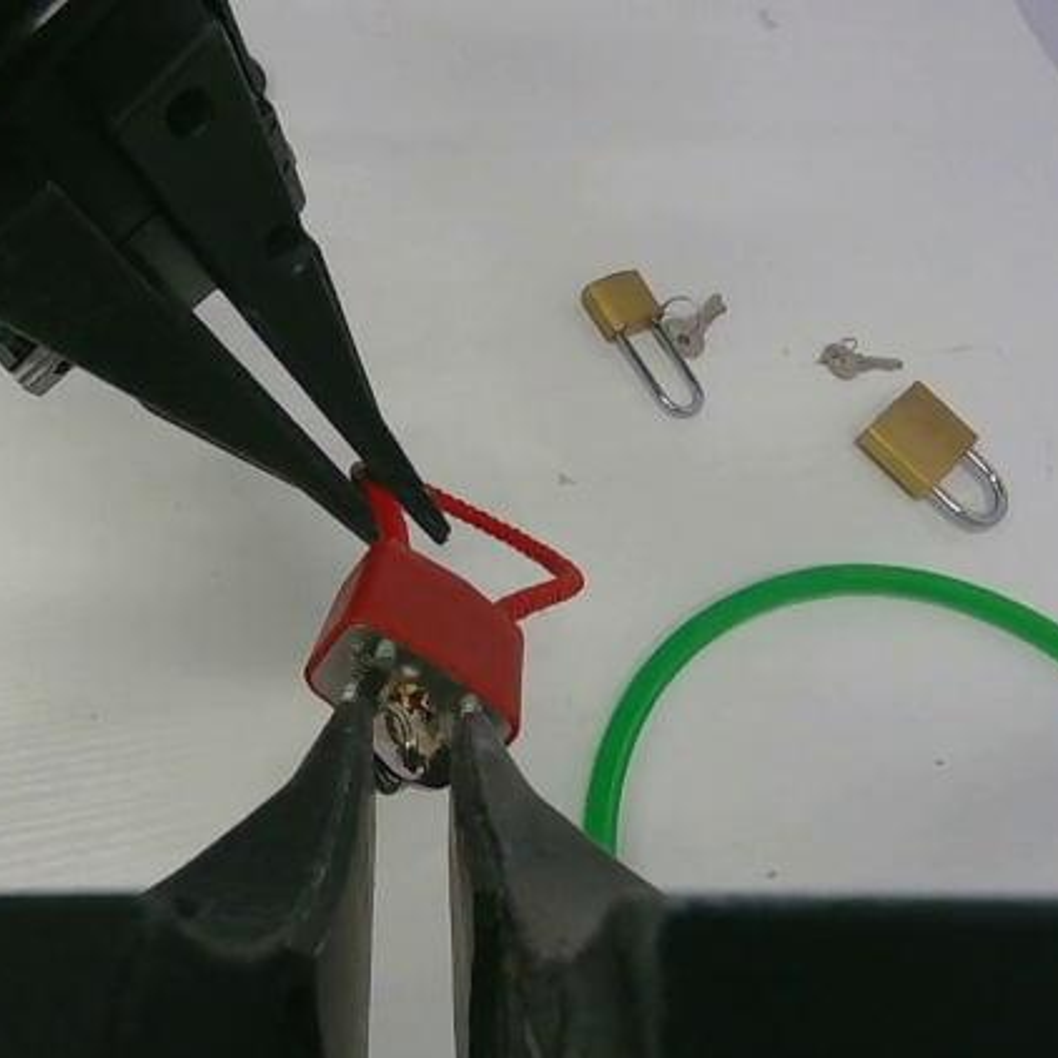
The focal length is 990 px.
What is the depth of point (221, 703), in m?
0.338
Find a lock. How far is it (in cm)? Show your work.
Position in the image: (916, 439)
Edges: (886, 409), (998, 520)
Size in the image = √((998 - 886)² + (520 - 409)²) = 158 px
True size ≈ 7.2 cm
Depth = focal length × true size / size in the image = 990 × 7.2 / 158 = 45.1 cm
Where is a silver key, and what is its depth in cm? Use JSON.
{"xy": [688, 327], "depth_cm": 44.6}
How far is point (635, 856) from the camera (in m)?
0.349
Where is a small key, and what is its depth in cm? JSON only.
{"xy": [843, 357], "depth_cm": 46.6}
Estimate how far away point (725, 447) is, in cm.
43.2
